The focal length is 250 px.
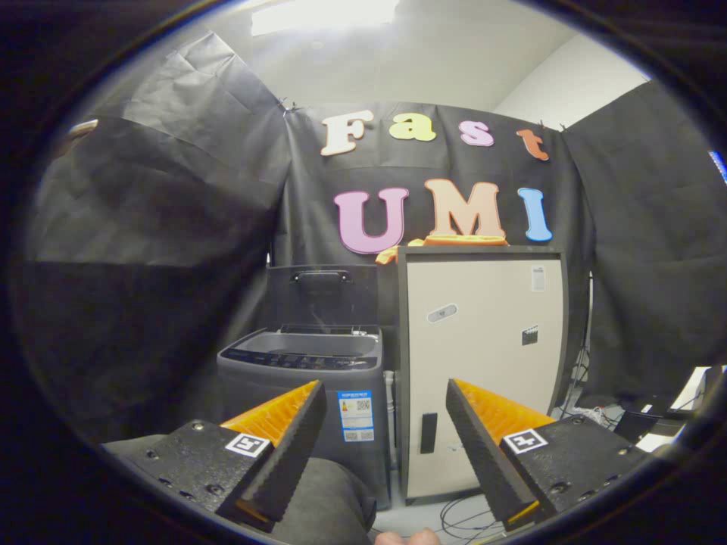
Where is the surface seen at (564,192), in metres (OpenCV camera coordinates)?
(0.968, -0.476, 0.862)

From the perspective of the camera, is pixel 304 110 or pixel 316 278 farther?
pixel 304 110

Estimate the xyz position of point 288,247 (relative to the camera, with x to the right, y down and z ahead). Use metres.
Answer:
(-0.294, -0.110, 0.930)

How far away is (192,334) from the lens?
0.558 meters

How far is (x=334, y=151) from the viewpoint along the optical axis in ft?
3.271

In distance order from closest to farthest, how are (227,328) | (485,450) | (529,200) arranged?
(485,450) < (227,328) < (529,200)

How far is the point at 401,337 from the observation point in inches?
16.60

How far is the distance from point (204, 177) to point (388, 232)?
69.3cm

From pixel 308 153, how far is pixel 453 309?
1.016 metres

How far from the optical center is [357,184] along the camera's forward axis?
975mm

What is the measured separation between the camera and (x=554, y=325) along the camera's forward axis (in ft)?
1.288

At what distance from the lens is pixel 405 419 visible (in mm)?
401

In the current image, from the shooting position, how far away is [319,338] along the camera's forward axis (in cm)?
67.4

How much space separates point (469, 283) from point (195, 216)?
0.681 m

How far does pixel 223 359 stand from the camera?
0.442 m

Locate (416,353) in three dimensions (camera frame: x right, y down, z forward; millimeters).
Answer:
(92, 166, 416)

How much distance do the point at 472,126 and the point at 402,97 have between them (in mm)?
506

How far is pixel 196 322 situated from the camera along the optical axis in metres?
0.573

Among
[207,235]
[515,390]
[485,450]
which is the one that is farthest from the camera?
[207,235]

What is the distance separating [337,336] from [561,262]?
609 millimetres

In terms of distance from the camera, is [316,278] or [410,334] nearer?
[410,334]

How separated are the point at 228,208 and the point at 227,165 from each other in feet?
0.547
